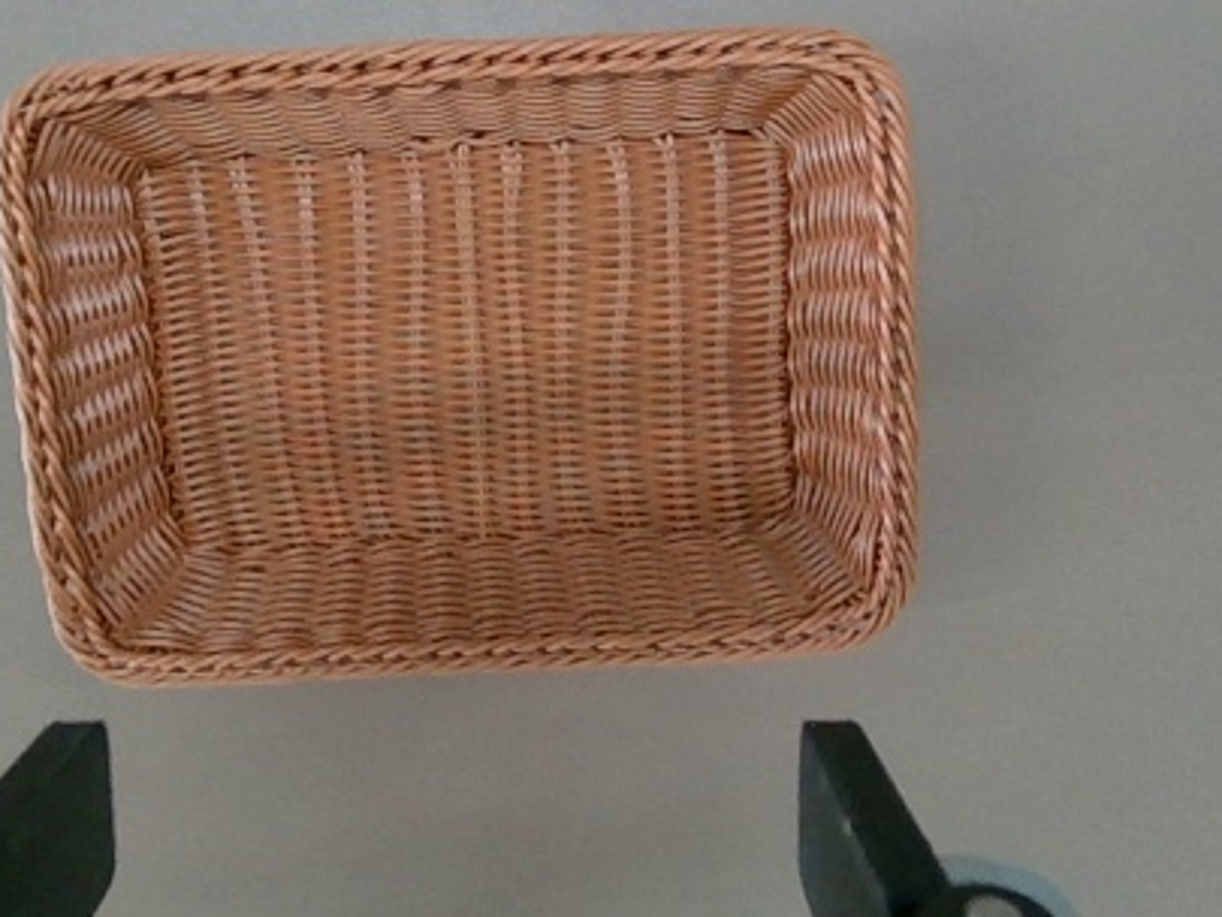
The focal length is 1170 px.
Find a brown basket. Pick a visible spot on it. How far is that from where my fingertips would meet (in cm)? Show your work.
Where the fingertips would meet: at (458, 747), depth ~ 16.4 cm
Brown basket: at (855, 327), depth ~ 46.0 cm
Ahead = object depth - fingertip depth = 46.0 - 16.4 = 29.6 cm
Right of the fingertips ~ 13.8 cm
Down from the fingertips ~ -5.4 cm
Distance = sqrt(ahead**2 + right**2 + down**2) = sqrt(29.6**2 + 13.8**2 + (-5.4)**2) = 33.1 cm
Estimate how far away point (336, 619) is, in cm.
47.9
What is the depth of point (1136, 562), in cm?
52.1
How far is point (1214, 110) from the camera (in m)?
0.496
